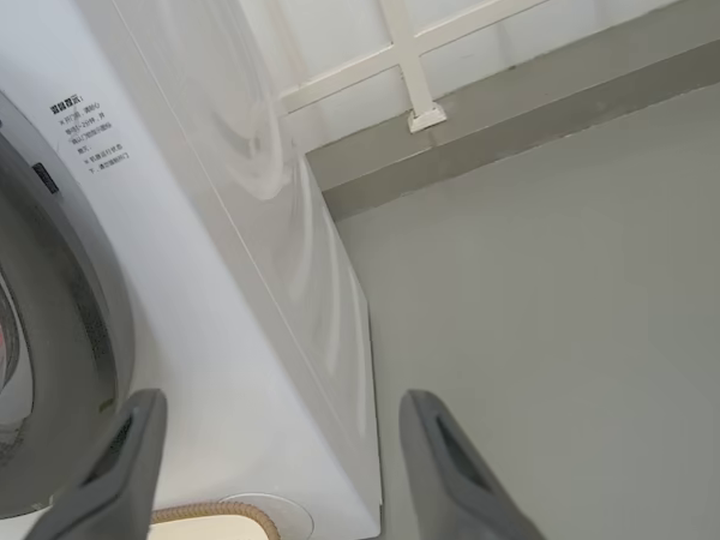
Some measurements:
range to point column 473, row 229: 1108mm
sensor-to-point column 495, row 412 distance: 730mm
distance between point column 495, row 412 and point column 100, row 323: 507mm
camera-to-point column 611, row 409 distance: 678mm
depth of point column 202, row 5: 582mm
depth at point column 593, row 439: 651mm
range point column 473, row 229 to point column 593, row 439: 523mm
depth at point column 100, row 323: 383mm
